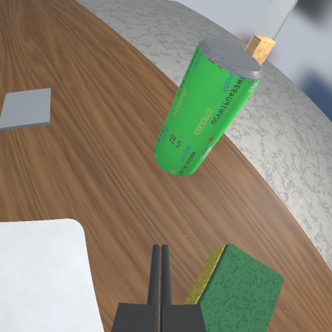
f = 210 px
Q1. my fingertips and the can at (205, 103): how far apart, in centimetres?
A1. Close to 10.9 centimetres.

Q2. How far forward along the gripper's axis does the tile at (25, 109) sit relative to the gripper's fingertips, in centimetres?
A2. 8.2 centimetres more.

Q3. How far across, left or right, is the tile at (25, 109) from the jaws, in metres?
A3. 0.161 metres to the left.

